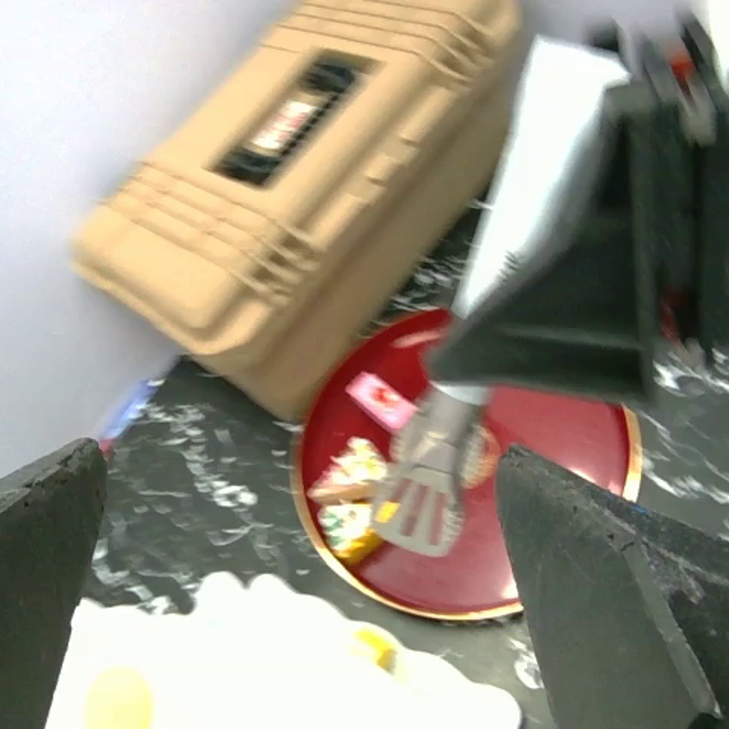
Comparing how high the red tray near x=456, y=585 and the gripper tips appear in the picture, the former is lower.
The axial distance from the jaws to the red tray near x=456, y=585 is 131 mm.
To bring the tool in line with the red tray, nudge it right.
